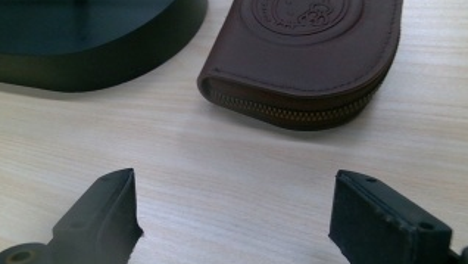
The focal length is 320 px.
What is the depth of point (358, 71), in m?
0.136
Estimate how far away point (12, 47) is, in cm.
24.3
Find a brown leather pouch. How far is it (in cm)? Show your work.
Position in the image: (300, 59)
Edge pixels: (206, 61), (390, 61)
Size in the image = 390 - 206 = 184 px
Physical size ≈ 8.2 cm
Depth = focal length · physical size / size in the image = 320 · 8.2 / 184 = 14.3 cm
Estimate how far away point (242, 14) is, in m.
0.166
